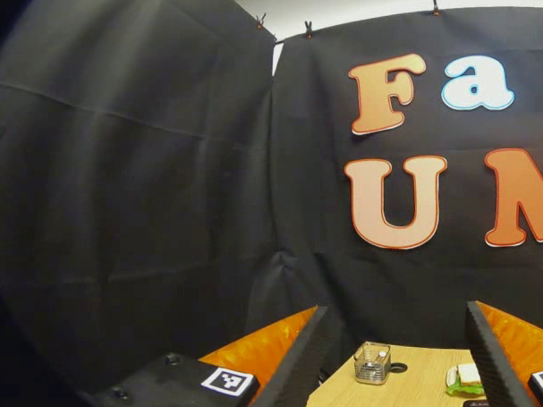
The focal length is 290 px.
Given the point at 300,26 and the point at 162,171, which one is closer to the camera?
the point at 162,171

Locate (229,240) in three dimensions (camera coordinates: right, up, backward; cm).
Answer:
(-13.3, -12.3, -86.2)

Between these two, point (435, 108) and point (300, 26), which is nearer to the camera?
point (435, 108)

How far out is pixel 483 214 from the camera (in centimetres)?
60.9

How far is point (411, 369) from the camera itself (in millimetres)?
605

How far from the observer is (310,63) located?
1.12m

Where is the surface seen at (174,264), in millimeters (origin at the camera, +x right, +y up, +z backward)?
(-261, -172, -699)

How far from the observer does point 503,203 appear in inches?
22.36

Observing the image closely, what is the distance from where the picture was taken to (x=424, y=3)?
855 millimetres

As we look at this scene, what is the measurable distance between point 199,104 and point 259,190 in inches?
15.51

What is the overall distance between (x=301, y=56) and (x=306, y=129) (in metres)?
0.45

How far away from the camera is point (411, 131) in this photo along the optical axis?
2.569ft

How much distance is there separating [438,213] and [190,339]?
0.80 metres

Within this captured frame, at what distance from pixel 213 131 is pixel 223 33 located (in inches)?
18.49

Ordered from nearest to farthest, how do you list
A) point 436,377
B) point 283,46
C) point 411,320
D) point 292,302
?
point 436,377 → point 411,320 → point 292,302 → point 283,46

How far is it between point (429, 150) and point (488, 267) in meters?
0.44

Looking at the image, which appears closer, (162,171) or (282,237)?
(162,171)

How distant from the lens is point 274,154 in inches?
43.05

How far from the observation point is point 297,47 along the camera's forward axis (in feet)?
3.90

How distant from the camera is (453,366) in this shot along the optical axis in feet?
1.83

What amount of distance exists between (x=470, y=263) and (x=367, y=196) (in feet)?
1.29

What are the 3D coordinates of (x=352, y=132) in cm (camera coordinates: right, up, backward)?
(26.8, 27.7, -92.7)

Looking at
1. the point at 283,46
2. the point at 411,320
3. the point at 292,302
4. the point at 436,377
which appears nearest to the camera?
the point at 436,377
